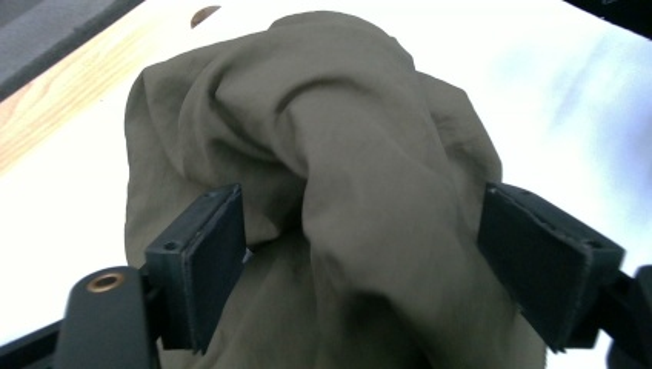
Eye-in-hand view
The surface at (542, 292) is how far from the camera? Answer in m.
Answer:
The surface at (542, 292) sits about 0.075 m away.
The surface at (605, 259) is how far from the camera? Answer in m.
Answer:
The surface at (605, 259) sits about 0.063 m away.
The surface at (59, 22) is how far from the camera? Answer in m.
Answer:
The surface at (59, 22) sits about 1.121 m away.
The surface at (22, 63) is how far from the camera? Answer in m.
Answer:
The surface at (22, 63) sits about 1.055 m away.
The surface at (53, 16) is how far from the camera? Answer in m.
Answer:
The surface at (53, 16) sits about 1.129 m away.
